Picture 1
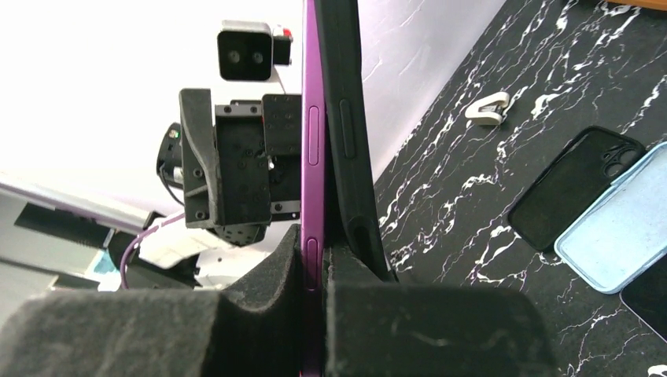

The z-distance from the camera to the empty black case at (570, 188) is 0.392 m.
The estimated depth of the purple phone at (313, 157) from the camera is 0.104 m.
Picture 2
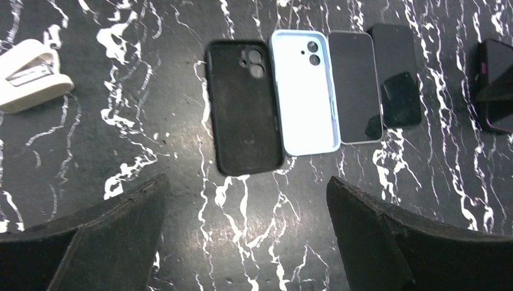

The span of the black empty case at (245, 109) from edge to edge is 0.079 m.
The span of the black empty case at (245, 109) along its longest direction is 0.152 m.
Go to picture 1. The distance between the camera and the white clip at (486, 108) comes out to 0.543 m.
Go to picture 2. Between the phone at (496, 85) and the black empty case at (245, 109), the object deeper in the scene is the phone.
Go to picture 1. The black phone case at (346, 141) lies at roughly 0.106 m from the camera.
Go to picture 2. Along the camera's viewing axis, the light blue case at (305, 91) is 0.319 m out.
